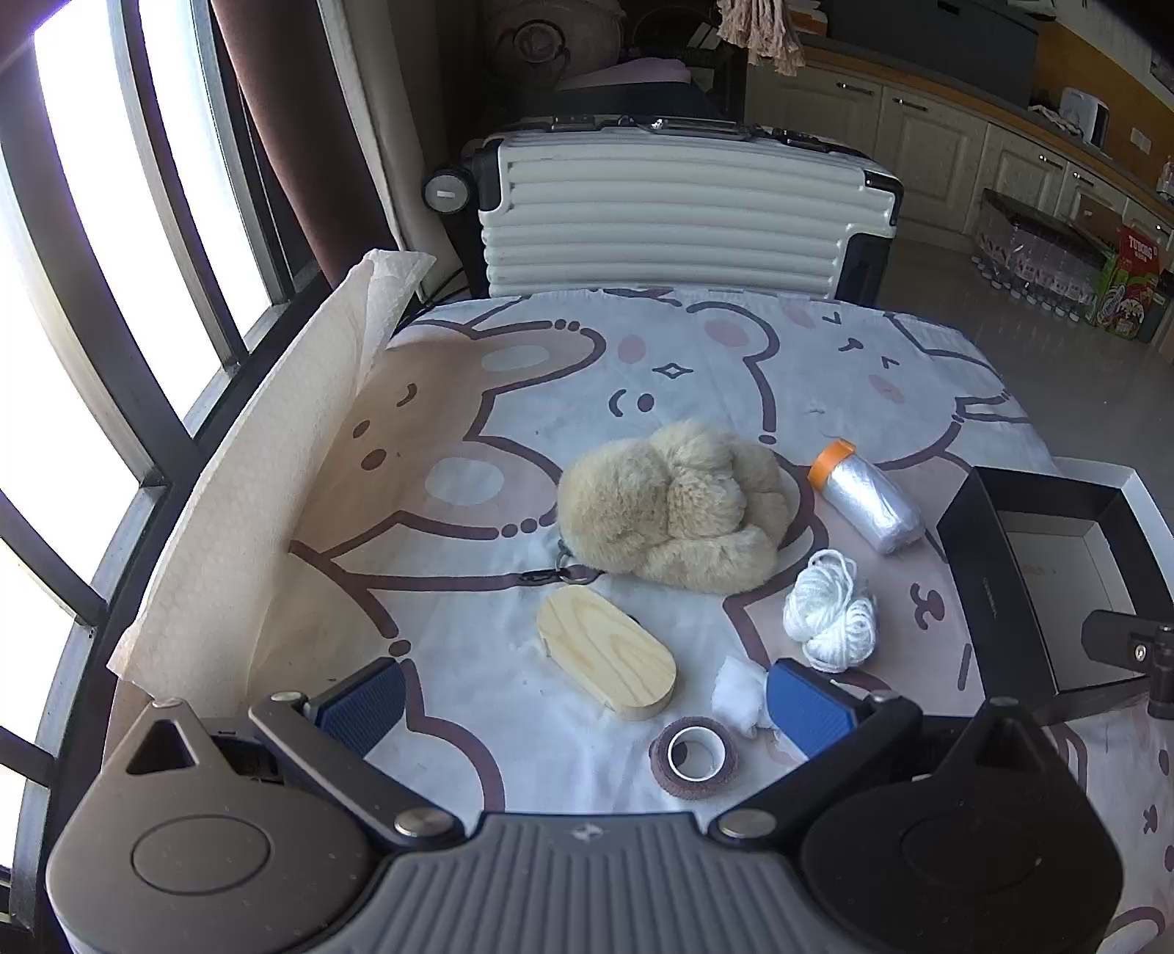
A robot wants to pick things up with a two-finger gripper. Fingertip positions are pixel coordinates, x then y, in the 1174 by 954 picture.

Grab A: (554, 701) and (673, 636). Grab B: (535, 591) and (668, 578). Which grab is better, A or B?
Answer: A

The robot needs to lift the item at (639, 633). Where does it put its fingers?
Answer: [[570, 702], [635, 616]]

